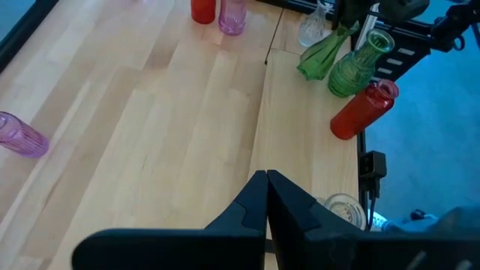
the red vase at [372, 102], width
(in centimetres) 5.0 centimetres
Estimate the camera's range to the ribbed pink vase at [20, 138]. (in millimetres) 365 millimetres
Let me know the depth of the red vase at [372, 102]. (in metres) 0.375 metres
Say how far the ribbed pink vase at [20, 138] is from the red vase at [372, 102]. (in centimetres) 54.2 centimetres
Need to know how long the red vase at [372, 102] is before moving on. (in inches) 5.2 inches
